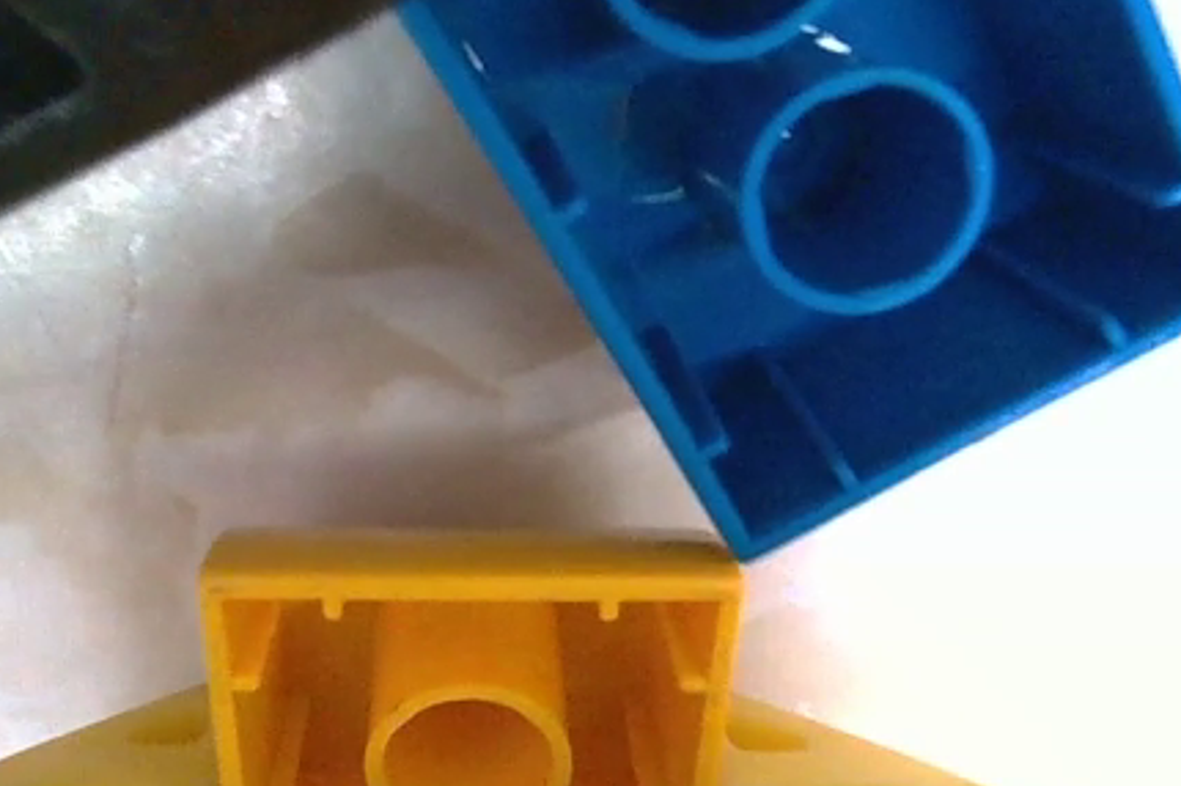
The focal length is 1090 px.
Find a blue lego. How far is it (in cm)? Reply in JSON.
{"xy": [734, 97], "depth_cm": 5.9}
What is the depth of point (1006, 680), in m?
0.094
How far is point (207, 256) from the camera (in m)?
0.080
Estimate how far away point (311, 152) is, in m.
0.077
